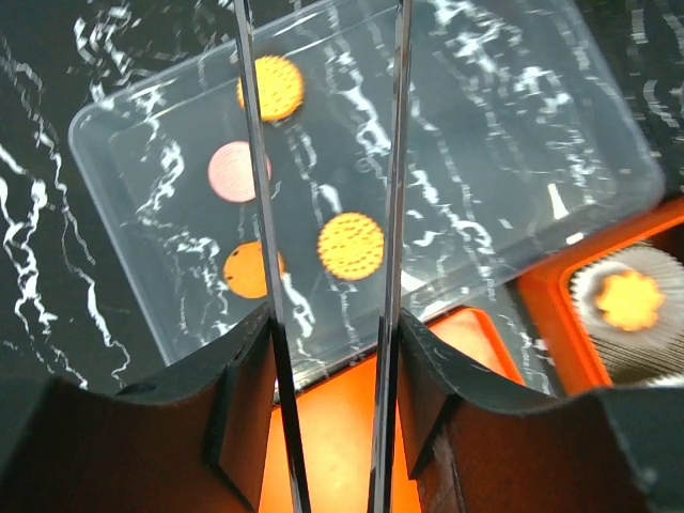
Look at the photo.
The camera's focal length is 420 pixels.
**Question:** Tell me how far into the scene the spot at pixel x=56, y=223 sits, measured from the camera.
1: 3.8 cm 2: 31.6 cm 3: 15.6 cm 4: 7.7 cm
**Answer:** 2

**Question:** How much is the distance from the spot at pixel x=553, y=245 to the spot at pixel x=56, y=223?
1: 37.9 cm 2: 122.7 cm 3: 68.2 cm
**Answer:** 1

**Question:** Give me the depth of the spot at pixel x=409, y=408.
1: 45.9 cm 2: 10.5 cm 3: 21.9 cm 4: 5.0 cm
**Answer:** 2

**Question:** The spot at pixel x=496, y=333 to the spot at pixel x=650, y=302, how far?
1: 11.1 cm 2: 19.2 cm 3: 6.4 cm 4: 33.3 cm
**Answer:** 1

